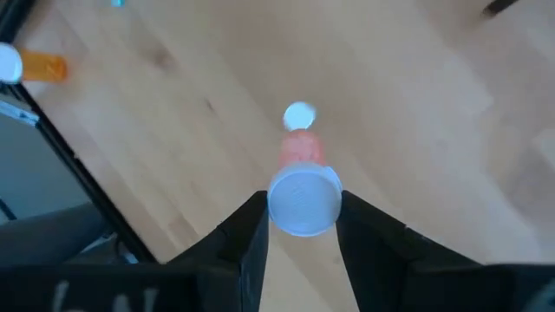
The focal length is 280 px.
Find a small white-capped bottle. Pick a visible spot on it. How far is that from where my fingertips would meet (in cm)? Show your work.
Where the fingertips would meet: pixel (303, 200), depth ~ 10.9 cm
Small white-capped bottle: pixel (299, 117), depth ~ 25.2 cm
Ahead = object depth - fingertip depth = 25.2 - 10.9 = 14.3 cm
Right of the fingertips ~ 1.1 cm
Down from the fingertips ~ -5.0 cm
Distance = sqrt(ahead**2 + right**2 + down**2) = sqrt(14.3**2 + 1.1**2 + (-5.0)**2) = 15.2 cm
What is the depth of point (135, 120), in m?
0.384
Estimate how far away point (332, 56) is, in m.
0.294
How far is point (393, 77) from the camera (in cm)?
27.8
